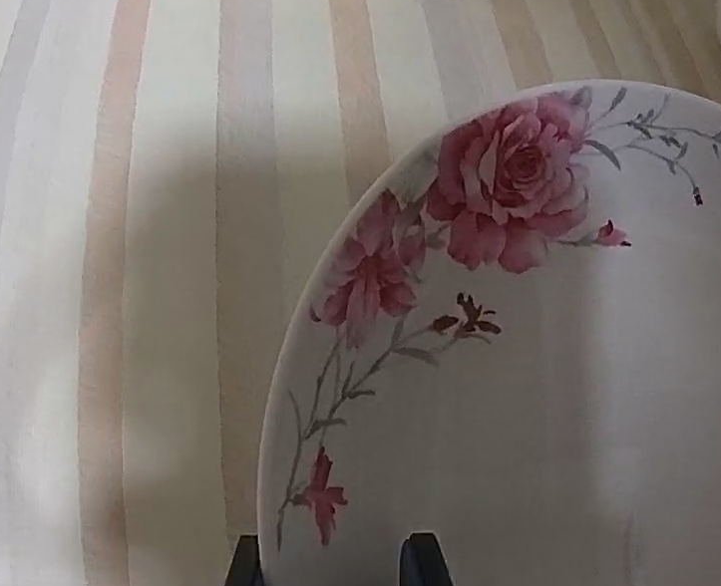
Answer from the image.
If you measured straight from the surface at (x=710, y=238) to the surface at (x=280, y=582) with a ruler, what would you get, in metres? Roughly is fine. 0.15 m or so.
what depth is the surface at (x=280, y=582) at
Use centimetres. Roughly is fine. Maybe 10 cm.
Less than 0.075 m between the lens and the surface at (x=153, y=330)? No
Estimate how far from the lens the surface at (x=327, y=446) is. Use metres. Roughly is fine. 0.12 m or so.
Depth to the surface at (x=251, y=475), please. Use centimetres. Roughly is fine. Roughly 15 cm from the viewpoint.
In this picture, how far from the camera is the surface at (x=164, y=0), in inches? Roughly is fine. It's about 8 in away.
